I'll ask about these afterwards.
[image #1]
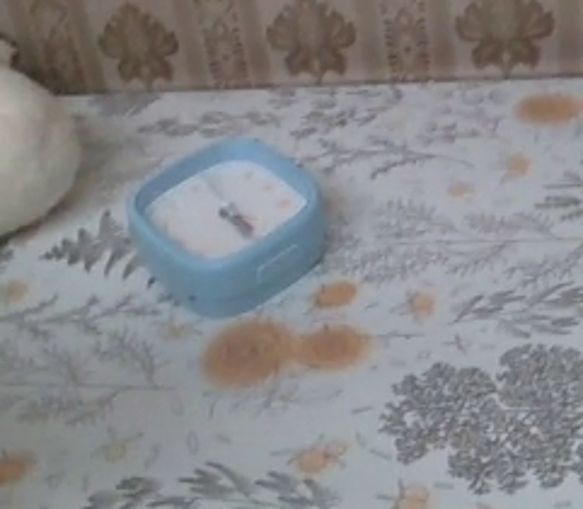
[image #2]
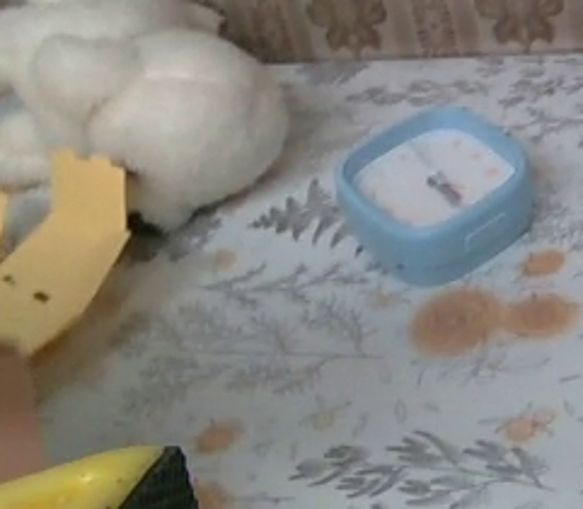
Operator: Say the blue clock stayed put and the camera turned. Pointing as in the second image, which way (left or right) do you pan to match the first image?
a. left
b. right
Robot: b.
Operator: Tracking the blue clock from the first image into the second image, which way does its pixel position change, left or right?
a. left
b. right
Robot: b.
